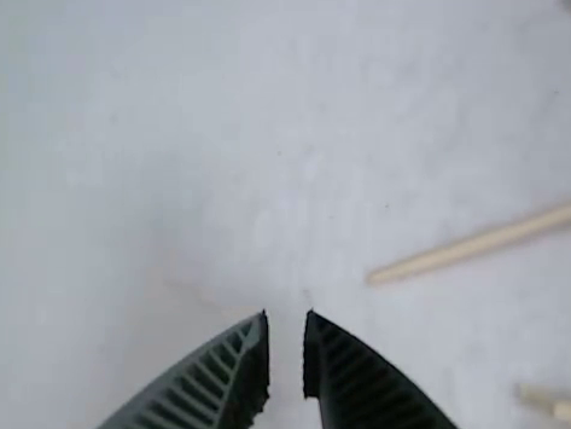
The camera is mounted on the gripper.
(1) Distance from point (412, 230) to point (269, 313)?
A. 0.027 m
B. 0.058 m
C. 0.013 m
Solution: B
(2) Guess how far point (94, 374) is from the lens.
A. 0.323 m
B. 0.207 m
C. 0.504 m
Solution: B
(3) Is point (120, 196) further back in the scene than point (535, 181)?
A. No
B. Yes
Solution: B
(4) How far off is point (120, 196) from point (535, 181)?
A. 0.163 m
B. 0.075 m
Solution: A
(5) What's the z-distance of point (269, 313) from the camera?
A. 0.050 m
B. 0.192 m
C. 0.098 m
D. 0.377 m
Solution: B
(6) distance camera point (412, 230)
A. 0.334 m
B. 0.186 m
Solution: B
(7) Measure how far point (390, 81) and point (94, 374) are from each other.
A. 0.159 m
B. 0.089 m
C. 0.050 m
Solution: A
